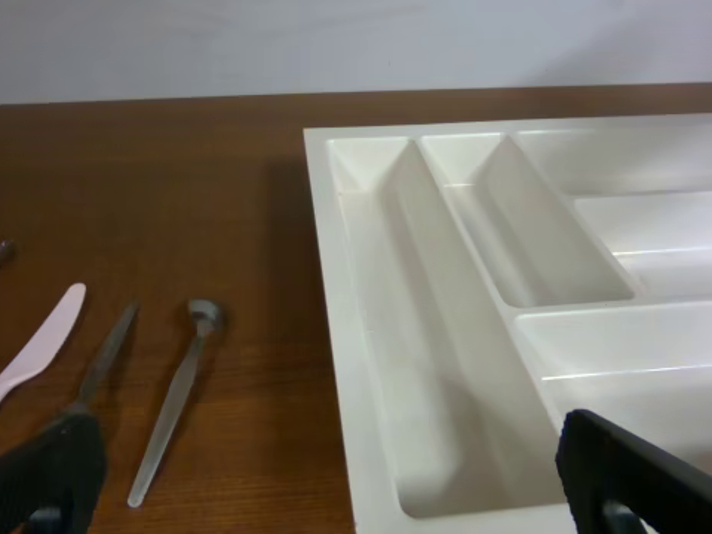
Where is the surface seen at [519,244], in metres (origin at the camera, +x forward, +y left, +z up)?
(0.378, -0.126, 0.018)

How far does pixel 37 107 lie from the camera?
0.545 m

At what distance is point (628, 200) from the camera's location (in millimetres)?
353

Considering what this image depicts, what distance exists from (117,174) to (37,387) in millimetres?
238

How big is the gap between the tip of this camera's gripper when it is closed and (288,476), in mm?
159

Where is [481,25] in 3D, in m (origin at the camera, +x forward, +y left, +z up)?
(0.571, -0.147, 0.284)

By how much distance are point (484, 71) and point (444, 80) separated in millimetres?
51

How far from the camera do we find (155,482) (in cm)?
22.9

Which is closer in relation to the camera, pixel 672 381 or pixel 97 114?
pixel 672 381

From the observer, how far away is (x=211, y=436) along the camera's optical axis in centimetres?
24.9

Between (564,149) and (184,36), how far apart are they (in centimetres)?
42.1

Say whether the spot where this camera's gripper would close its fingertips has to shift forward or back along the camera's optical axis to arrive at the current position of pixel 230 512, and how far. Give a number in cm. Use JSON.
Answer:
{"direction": "forward", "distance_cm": 12.6}

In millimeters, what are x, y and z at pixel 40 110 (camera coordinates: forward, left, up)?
(539, 366, 182)

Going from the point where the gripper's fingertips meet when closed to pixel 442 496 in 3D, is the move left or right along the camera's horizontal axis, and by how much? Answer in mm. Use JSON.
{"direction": "right", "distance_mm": 46}

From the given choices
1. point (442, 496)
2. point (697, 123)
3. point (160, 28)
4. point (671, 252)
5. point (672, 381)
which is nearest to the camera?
point (442, 496)

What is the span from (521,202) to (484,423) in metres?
0.195

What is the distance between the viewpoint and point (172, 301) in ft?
1.052

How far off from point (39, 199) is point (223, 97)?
253 millimetres

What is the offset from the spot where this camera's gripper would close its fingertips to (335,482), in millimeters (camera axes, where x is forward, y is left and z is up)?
(138, 5, -71)

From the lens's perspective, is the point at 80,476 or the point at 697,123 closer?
the point at 80,476

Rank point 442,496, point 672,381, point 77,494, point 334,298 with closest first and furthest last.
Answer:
point 77,494, point 442,496, point 334,298, point 672,381

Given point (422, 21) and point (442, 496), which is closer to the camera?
point (442, 496)

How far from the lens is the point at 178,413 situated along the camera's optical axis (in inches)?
10.08

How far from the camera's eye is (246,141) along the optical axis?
49.4cm

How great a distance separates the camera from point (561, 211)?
1.115 feet

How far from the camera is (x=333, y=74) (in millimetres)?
585

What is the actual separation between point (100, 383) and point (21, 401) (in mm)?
41
